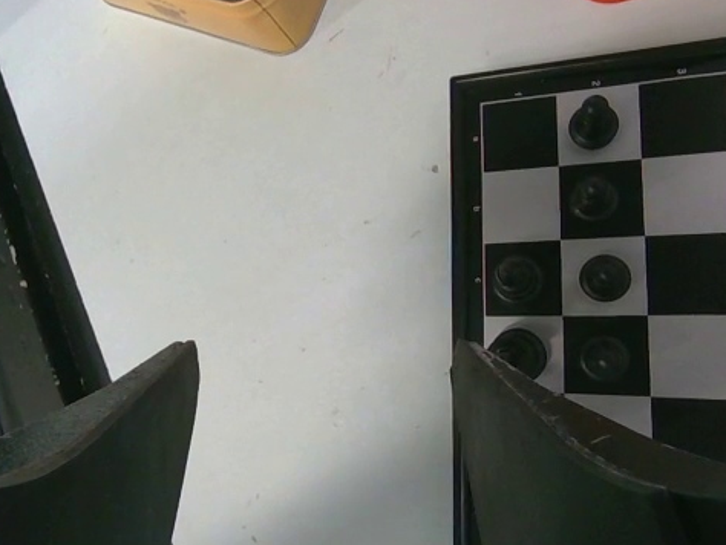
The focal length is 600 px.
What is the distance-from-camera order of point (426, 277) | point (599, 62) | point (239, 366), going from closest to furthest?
point (599, 62) → point (426, 277) → point (239, 366)

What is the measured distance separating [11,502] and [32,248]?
427mm

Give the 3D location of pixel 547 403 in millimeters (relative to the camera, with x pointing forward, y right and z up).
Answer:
(102, 31, -22)

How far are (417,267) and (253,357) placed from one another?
4.38 inches

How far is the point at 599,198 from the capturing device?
27.8cm

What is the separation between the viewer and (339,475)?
32.7 centimetres

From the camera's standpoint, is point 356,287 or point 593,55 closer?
point 593,55

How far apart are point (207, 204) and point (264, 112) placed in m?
0.07

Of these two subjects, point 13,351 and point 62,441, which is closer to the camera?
point 62,441

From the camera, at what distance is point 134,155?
1.304 ft

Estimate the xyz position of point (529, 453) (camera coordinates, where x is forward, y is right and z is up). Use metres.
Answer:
(0.095, 0.026, -0.028)

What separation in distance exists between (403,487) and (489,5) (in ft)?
0.86

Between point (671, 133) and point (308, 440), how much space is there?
238mm

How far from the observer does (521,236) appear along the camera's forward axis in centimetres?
29.1

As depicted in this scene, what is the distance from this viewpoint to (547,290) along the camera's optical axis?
284 mm

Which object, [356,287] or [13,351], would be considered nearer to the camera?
[356,287]

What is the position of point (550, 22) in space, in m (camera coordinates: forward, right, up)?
(0.319, 0.097, 0.130)

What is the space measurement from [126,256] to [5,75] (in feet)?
0.63

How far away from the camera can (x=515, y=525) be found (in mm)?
102

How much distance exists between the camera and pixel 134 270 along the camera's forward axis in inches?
15.26

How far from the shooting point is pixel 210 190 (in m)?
0.38

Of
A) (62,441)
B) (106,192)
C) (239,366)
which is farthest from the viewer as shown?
(106,192)

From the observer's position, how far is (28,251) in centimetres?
42.7
